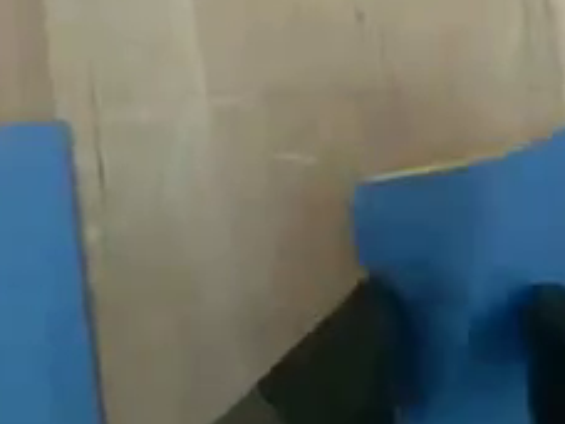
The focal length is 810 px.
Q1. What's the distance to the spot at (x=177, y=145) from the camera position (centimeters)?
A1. Roughly 10.8cm.

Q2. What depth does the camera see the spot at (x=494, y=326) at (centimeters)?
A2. That's 10.6cm.

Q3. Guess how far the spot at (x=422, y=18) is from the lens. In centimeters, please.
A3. Looks like 10.4cm.

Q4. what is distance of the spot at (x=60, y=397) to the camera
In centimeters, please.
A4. About 11.1cm.

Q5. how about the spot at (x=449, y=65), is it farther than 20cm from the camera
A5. No.

